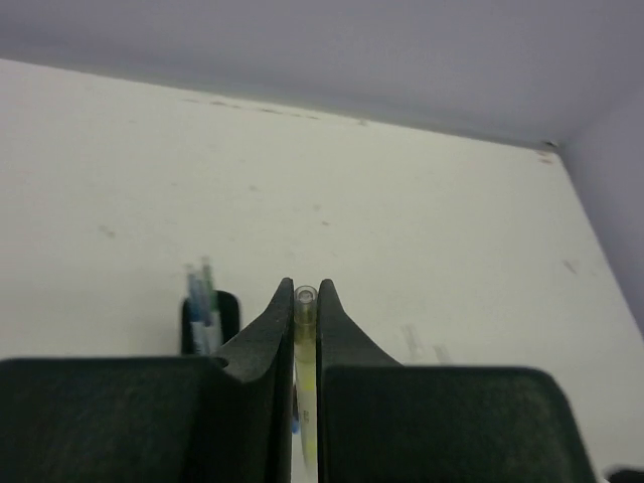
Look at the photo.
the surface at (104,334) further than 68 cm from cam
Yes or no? no
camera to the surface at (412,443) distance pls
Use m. About 0.030 m from the camera.
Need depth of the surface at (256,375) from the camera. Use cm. 7.1 cm.
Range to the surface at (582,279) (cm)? 65.6 cm.
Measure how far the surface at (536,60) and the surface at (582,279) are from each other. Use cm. Estimated: 36.8 cm.
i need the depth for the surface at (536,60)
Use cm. Close to 62.7 cm.
